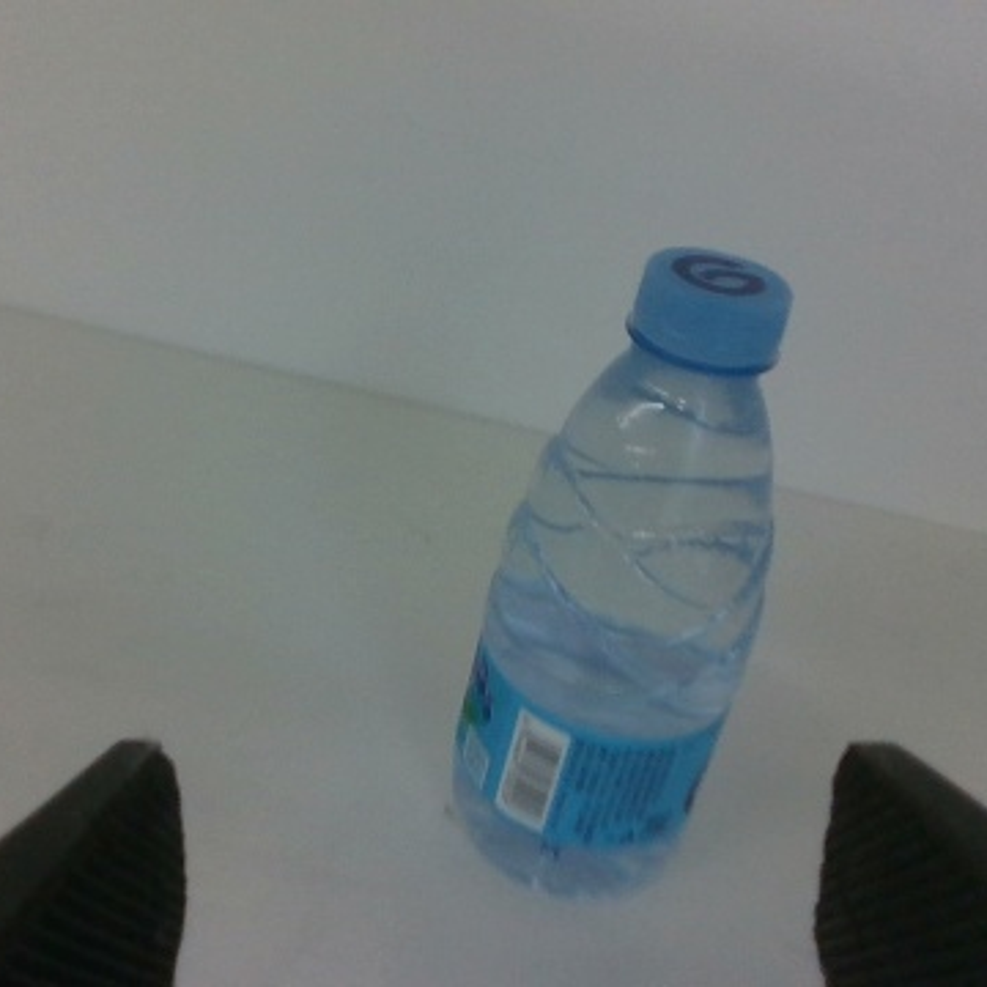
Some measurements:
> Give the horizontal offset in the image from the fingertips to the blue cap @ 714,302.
1.8 in to the right
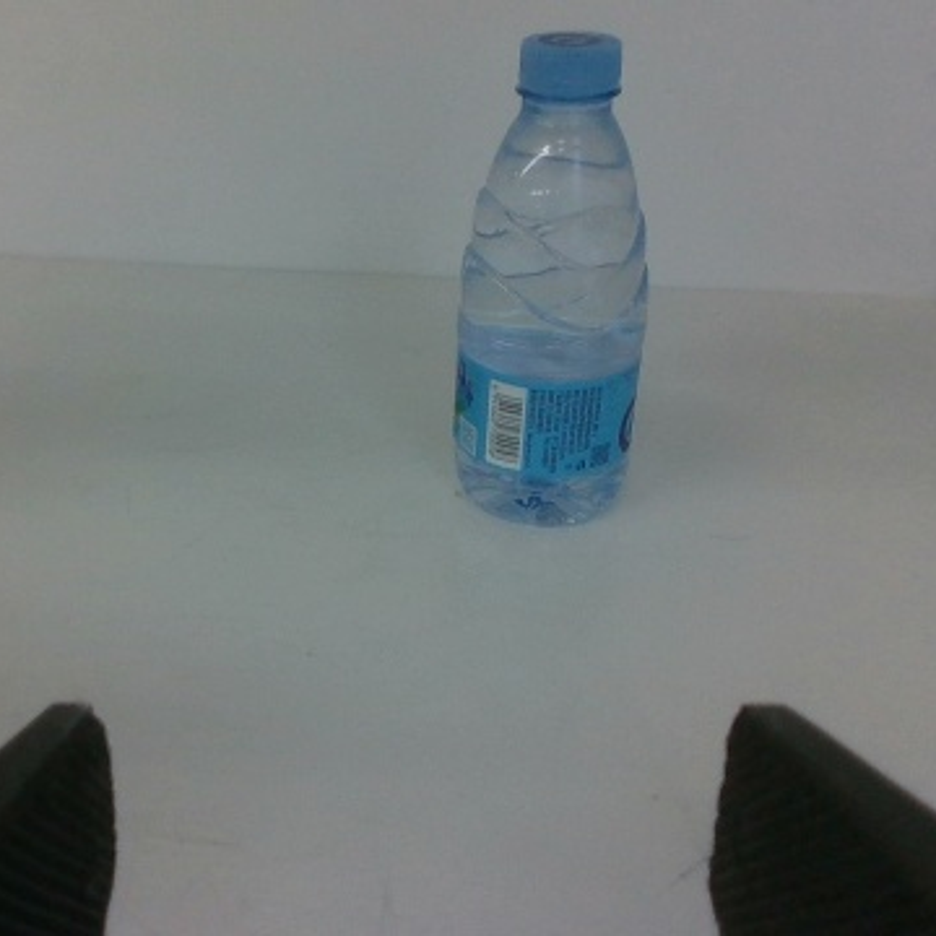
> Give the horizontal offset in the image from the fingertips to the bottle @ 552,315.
2.2 in to the right
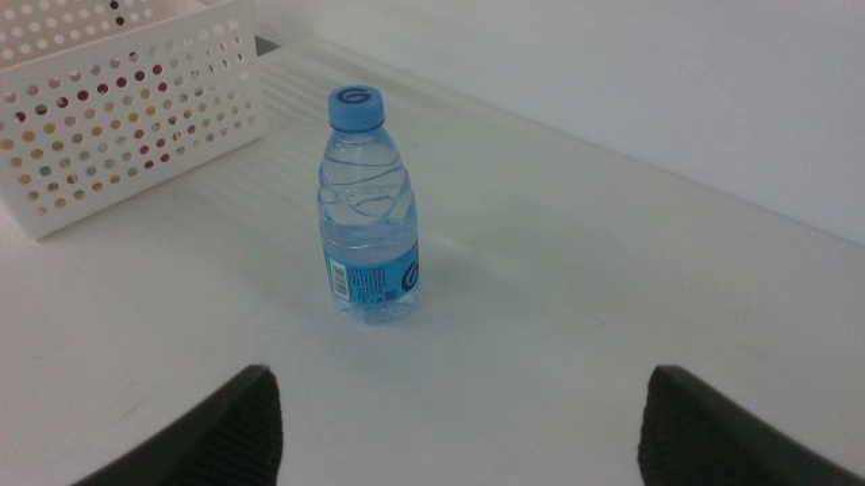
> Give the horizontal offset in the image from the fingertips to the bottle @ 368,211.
1.9 in to the left
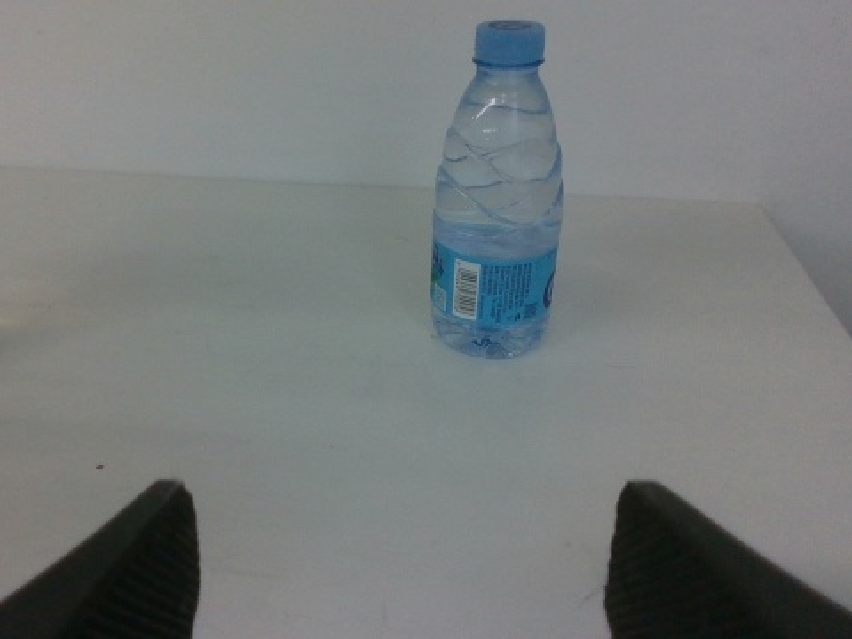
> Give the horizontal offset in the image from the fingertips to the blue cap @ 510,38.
2.2 in to the right
